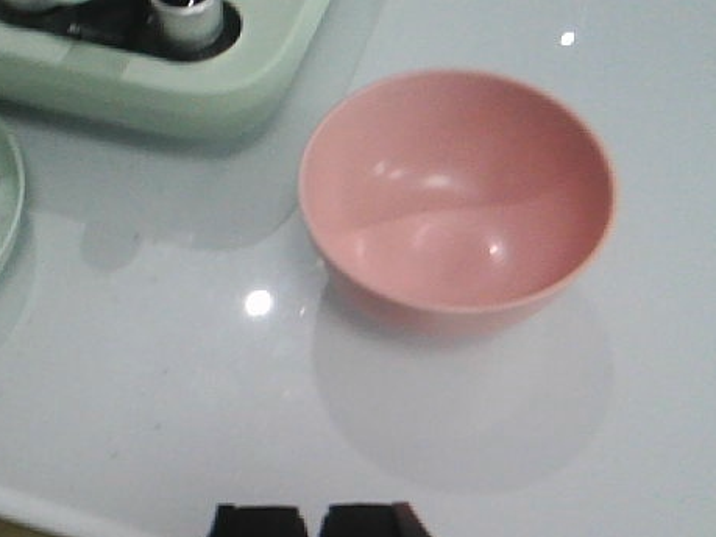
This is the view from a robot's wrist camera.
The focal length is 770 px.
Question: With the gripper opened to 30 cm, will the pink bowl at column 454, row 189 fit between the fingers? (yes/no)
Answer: yes

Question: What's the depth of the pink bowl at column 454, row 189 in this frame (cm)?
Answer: 36.7

